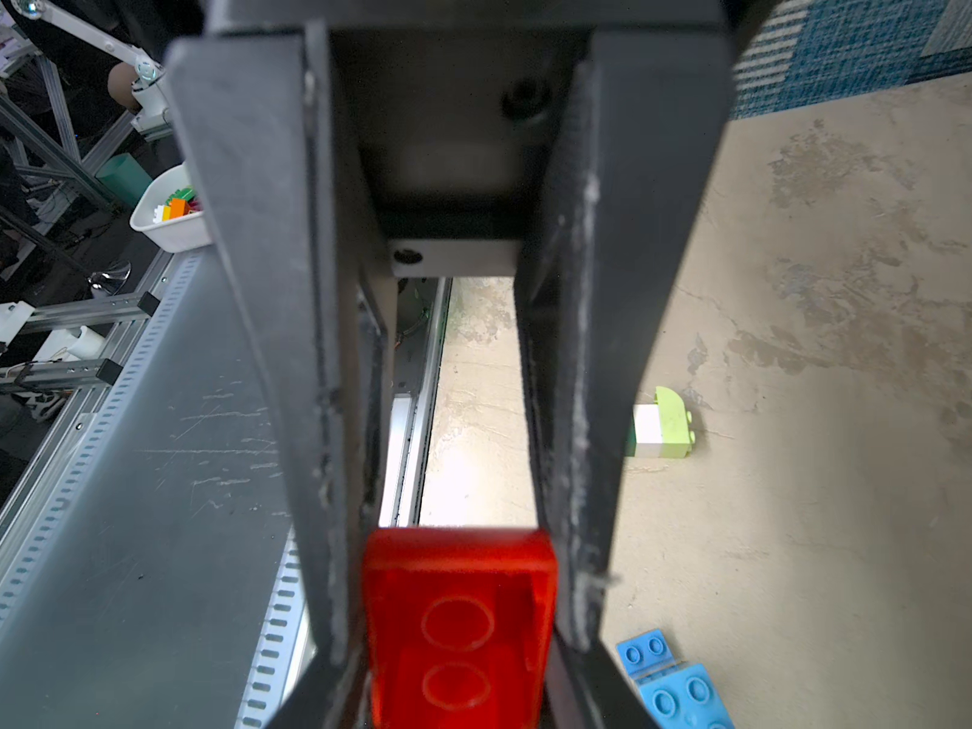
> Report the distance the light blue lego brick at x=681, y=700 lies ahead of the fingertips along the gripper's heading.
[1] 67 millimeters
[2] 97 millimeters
[1]
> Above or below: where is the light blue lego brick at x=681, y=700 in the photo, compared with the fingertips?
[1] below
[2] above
[1]
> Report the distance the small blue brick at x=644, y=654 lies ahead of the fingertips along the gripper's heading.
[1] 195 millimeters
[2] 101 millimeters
[2]
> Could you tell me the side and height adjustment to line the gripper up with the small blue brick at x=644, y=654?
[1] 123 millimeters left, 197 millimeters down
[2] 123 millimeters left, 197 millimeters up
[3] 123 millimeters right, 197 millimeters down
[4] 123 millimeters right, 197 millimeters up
[3]
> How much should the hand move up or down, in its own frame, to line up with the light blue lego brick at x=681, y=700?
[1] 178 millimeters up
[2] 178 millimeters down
[2]
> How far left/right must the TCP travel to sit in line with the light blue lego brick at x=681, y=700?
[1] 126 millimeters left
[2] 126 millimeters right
[2]
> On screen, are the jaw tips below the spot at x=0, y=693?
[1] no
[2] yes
[1]
